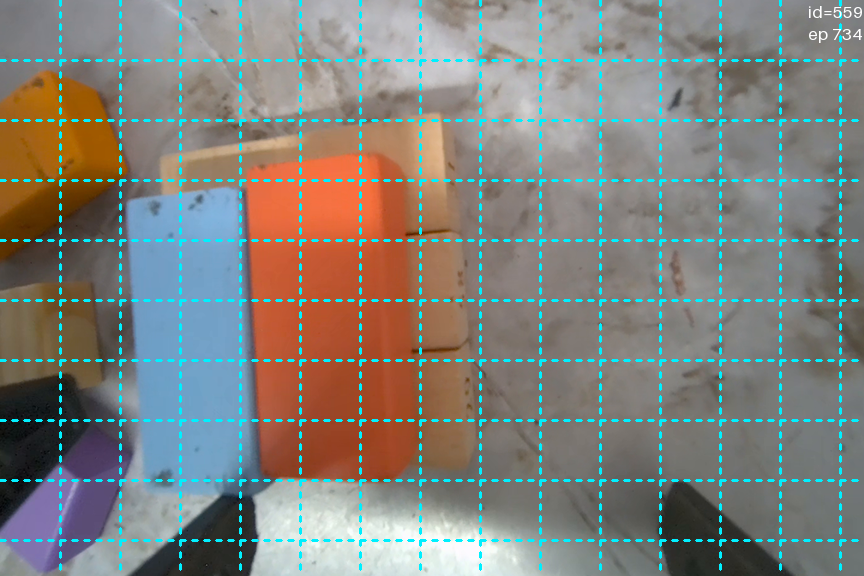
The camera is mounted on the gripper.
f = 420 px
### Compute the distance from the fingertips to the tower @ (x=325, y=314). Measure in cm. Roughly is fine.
Roughly 5cm.

